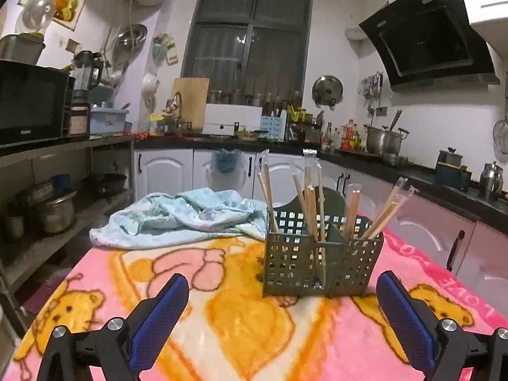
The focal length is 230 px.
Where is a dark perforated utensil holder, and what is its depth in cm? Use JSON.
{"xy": [293, 253], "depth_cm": 32.2}
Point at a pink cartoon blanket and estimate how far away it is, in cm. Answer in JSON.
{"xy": [247, 372], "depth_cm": 20.6}
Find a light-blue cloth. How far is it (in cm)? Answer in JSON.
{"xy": [199, 215], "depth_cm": 55.3}
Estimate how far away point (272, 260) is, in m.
0.323
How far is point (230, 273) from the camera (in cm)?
38.5
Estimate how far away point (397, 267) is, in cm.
45.3
